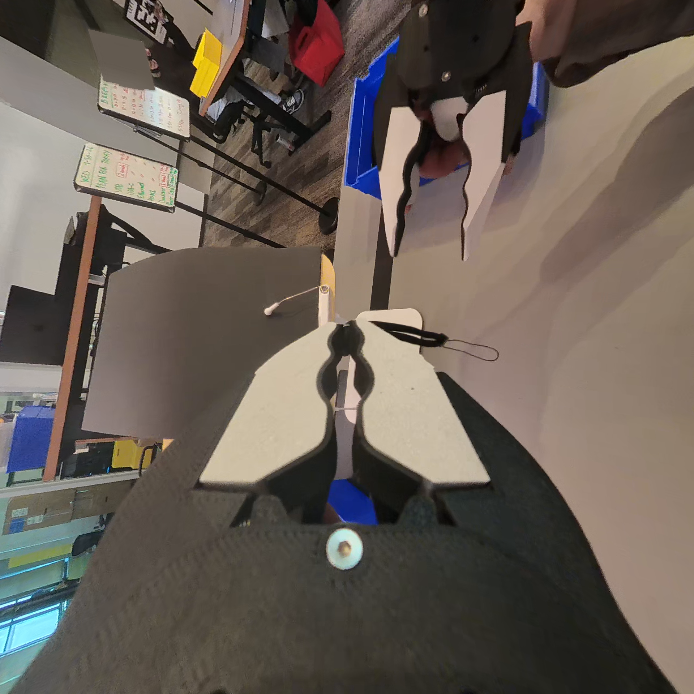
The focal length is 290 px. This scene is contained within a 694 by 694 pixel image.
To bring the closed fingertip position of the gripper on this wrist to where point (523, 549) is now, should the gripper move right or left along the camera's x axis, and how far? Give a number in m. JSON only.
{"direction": "right", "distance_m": 0.031}

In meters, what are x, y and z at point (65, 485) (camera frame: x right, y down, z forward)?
(-3.010, 1.485, 3.111)

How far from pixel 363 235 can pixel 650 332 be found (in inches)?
19.25

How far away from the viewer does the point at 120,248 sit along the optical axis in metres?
1.310

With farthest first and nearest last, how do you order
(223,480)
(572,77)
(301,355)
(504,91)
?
(572,77) → (504,91) → (301,355) → (223,480)

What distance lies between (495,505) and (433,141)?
0.912 ft

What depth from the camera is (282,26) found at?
2.609 m

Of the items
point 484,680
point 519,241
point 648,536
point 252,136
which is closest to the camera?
point 484,680

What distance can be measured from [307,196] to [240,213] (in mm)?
1447

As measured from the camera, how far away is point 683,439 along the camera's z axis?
27.1cm

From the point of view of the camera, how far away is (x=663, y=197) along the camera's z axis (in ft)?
0.980

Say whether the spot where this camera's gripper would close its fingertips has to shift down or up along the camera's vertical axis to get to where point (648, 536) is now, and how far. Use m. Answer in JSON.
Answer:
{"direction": "down", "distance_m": 0.192}

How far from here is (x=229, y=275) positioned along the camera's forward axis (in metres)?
0.444

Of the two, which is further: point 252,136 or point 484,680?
point 252,136

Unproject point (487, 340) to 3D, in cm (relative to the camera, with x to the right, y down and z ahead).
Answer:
(19.8, -0.9, 41.2)

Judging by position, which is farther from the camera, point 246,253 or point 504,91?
point 246,253

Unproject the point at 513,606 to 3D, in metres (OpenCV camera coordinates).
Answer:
(0.025, 0.038, 0.043)

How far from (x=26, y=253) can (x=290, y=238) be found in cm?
304.9

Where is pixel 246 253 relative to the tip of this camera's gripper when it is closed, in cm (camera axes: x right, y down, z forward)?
(-15.5, -13.4, 30.5)

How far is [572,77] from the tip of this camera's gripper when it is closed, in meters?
0.319

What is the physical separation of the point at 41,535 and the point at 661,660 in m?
6.558

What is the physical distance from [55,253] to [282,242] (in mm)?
2816

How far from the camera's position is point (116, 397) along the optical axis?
465 mm

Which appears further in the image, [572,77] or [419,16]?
[572,77]

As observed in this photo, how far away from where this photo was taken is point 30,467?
1131mm

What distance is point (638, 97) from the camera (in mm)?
322

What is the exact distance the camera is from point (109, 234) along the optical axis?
1291 mm
